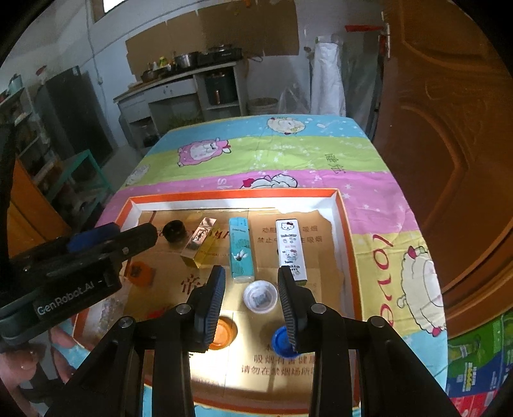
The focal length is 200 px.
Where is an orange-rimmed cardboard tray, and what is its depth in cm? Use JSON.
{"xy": [345, 243], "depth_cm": 18.4}
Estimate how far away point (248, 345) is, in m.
0.15
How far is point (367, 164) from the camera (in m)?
0.30
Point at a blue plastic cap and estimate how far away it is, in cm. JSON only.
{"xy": [281, 342], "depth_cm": 14.2}
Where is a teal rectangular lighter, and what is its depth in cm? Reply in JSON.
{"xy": [240, 248], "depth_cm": 20.2}
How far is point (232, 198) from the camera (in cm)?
24.7
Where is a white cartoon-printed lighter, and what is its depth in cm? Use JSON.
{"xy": [290, 251], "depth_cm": 19.2}
